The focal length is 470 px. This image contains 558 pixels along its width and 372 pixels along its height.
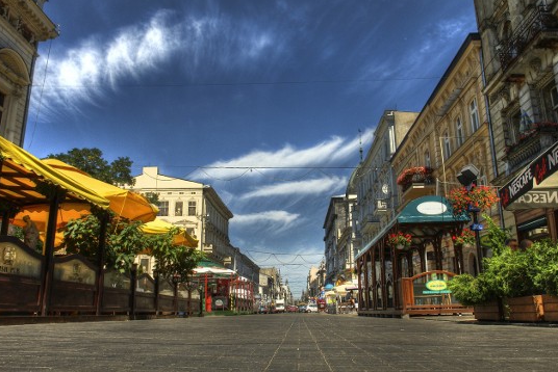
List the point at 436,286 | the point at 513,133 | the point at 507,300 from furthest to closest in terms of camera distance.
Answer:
the point at 513,133, the point at 436,286, the point at 507,300

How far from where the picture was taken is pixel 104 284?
1164cm

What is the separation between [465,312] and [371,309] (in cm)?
577

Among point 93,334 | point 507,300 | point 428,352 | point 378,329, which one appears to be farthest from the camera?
point 507,300

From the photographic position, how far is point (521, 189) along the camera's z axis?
7694 millimetres

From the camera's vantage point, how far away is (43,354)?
3.53 metres

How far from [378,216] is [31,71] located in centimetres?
3260

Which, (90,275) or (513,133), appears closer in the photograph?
(90,275)

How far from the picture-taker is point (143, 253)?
14.1 metres

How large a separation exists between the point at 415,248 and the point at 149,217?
11183 mm

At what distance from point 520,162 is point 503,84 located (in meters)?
3.70

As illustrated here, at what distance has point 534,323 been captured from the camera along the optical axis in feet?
27.6

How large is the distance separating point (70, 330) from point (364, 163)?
2028 inches

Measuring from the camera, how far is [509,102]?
1798 cm

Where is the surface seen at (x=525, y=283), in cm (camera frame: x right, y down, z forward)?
(461, 182, 871)

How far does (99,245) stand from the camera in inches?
457

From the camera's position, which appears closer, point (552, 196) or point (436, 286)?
point (552, 196)

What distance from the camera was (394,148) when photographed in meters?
41.0

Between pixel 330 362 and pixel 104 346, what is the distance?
2185 mm

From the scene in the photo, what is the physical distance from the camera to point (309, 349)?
4282 mm

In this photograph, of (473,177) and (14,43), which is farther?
(14,43)

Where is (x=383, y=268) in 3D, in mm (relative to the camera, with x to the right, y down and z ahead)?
(4012, 3165, 17930)

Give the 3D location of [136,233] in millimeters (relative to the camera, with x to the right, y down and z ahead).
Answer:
(-3766, 1254, 12581)
